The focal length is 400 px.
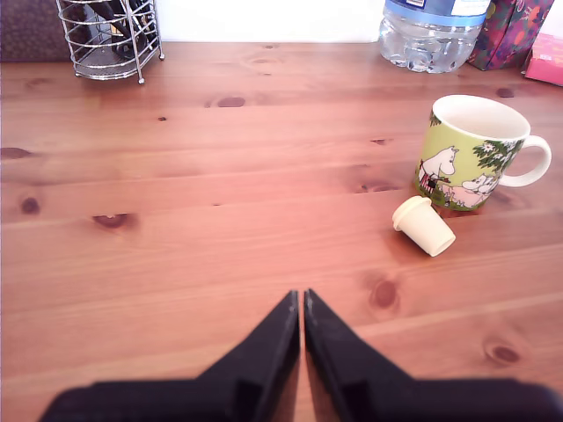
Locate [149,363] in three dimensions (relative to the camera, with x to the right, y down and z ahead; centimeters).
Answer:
(-8.1, 9.0, 24.0)

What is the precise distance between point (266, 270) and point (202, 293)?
0.051 metres

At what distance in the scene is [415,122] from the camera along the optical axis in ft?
1.640

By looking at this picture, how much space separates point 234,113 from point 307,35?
12.26 inches

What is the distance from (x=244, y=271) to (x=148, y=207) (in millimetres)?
111

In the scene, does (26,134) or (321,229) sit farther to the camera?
(26,134)

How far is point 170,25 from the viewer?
25.25 inches

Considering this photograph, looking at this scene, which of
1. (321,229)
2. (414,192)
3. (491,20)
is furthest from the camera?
(491,20)

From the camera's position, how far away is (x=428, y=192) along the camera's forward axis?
14.84 inches

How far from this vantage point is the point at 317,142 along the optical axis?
446 mm

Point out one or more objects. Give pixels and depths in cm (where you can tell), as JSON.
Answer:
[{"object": "wooden table", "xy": [221, 176], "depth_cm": 38.6}, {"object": "cream coffee capsule", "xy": [422, 225], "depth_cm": 31.9}, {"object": "coffee cup", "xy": [475, 152], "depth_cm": 32.8}, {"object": "big water bottle", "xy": [431, 30]}]

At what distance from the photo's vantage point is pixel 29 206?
0.334 meters

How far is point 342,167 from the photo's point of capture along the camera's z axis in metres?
0.413

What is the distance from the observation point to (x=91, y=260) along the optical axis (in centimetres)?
29.5

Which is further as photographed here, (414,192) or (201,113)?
(201,113)

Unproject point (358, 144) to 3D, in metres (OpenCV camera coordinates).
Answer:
(0.084, -0.079, 0.450)

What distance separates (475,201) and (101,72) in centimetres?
45.1

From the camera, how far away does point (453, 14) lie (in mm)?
569
